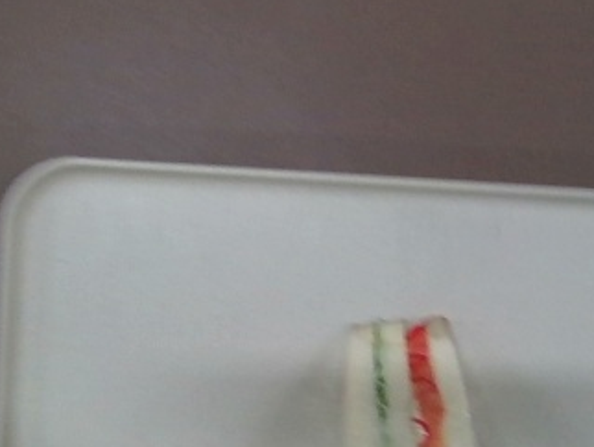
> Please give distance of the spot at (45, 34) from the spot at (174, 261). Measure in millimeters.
Just about 123 millimeters.
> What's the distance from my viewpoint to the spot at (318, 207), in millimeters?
Maybe 344 millimeters.
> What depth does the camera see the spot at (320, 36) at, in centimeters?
34.7 centimeters or so.
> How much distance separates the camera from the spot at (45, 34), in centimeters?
Roughly 35.0 centimeters.
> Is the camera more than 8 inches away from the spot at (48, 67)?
yes
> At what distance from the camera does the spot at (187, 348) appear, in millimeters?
343 millimeters, roughly.
